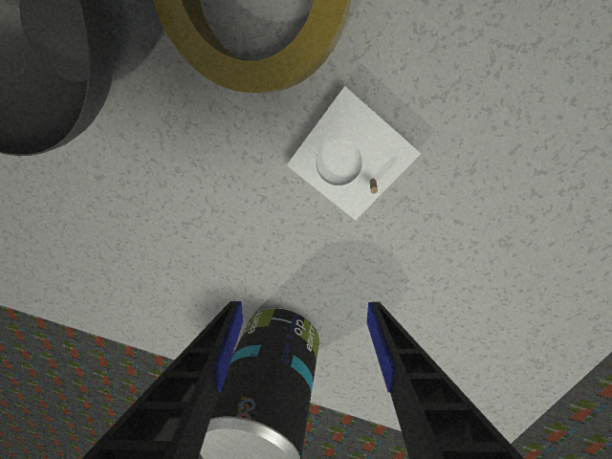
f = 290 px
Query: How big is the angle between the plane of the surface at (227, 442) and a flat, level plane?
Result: Around 0°
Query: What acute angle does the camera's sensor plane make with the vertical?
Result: Around 62°
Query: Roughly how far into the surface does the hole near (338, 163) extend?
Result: Around 6 mm
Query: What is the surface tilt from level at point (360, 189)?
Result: Around 0°
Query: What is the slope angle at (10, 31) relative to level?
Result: Around 39°
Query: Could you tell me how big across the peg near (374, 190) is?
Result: Around 4 mm
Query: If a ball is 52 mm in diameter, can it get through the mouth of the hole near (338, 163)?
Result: No
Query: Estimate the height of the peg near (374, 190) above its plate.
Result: Around 18 mm
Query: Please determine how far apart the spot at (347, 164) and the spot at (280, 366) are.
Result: Around 156 mm
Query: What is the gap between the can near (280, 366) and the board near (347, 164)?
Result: Around 112 mm
